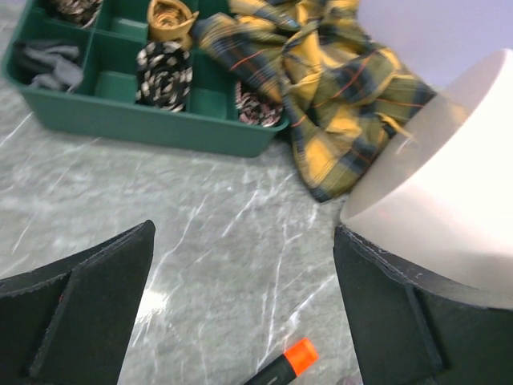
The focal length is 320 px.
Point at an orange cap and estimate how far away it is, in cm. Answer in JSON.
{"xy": [301, 354], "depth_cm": 34.3}
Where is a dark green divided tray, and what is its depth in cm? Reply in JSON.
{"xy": [102, 108], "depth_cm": 33.1}
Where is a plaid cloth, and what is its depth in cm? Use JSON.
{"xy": [345, 88], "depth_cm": 41.0}
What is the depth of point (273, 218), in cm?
42.0
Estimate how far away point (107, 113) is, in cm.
33.9
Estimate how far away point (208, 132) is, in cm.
37.7
